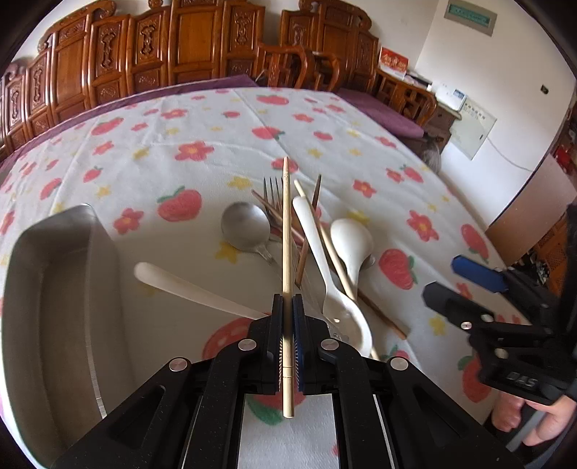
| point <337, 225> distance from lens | 0.206m |
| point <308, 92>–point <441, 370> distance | 0.698m |
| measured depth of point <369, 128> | 0.454m |
